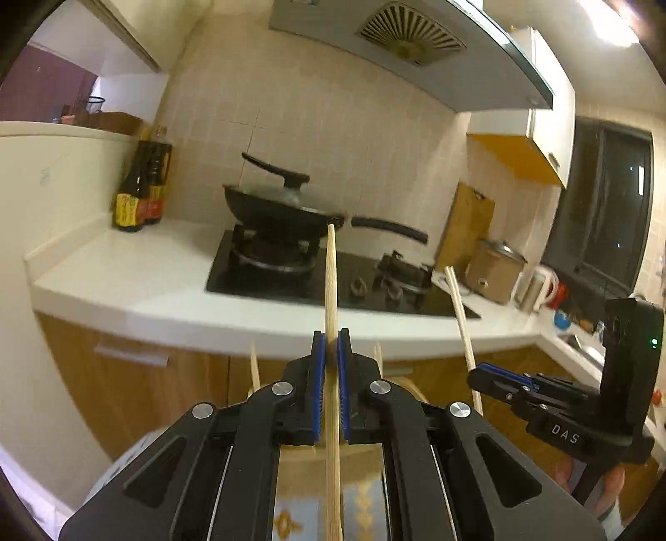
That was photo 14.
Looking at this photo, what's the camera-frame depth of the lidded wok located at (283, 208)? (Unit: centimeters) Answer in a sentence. I'd estimate 47.8 centimetres.
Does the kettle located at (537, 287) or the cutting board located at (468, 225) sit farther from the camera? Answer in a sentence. The cutting board is further.
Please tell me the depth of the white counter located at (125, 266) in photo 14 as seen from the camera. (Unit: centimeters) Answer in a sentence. The camera is 36.3 centimetres from the white counter located at (125, 266) in photo 14.
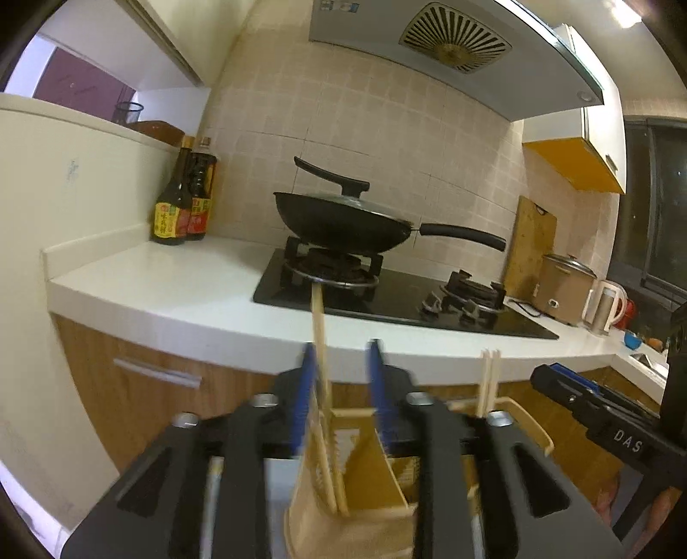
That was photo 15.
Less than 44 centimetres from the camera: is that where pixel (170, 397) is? yep
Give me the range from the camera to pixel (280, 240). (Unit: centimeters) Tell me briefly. 83.1 centimetres.
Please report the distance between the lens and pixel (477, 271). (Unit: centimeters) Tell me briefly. Around 99.3 centimetres.
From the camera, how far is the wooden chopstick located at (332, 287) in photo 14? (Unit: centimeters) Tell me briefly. Around 15.3 centimetres.
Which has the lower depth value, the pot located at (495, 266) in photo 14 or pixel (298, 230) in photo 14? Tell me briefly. Closer: pixel (298, 230) in photo 14
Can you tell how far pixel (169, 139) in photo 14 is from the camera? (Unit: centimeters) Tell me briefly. Maybe 63.8 centimetres.
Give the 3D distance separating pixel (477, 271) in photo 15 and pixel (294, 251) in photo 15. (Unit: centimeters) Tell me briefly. Roughly 77.7 centimetres.
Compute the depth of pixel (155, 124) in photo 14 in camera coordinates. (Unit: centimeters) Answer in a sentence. It's roughly 59.2 centimetres from the lens.
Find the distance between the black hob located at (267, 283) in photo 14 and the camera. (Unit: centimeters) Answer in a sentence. I'd estimate 48.6 centimetres.
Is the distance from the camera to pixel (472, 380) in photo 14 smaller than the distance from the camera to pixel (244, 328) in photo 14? yep
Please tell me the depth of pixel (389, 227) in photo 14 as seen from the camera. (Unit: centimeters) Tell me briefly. Approximately 53.2 centimetres.
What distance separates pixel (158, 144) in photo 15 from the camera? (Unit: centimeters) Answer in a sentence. I'd estimate 45.6 centimetres.
